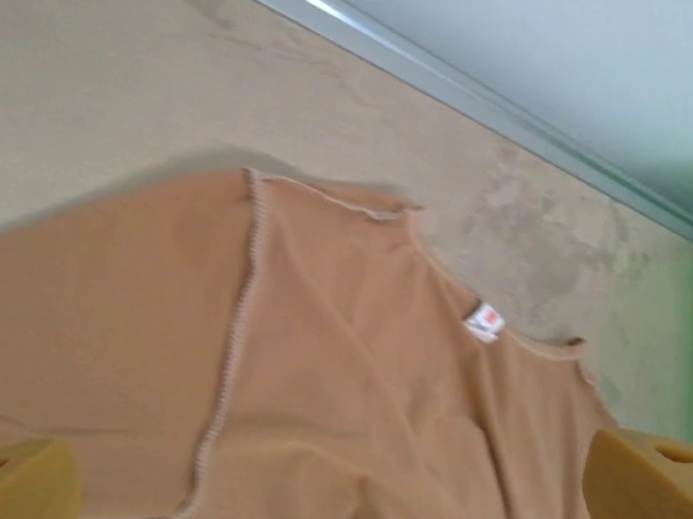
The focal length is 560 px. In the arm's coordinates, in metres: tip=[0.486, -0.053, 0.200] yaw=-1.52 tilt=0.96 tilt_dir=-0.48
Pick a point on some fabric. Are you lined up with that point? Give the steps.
Fabric: pixel (255, 361)
Going straight down, the gripper lands at: (71, 447)
Offset right in the image ≈ 0.083 m
Offset up in the image ≈ 0.044 m
Image right, in the arm's axes = (cos(yaw), sin(yaw)) = (cos(-1.52), sin(-1.52)) = (0.051, -0.999)
Image up, in the arm's axes = (-sin(yaw), cos(yaw)) = (0.999, 0.051)
Move = offset right * image right + offset up * image up = 0.083 * (0.051, -0.999) + 0.044 * (0.999, 0.051) = (0.048, -0.081) m
Goal = tip + move = (0.486, -0.053) + (0.048, -0.081) = (0.534, -0.134) m
Distance to move = sqrt(0.048^2 + (-0.081)^2) = 0.094 m
Lined up (within 0.02 m)? 0.094 >= 0.02, so no
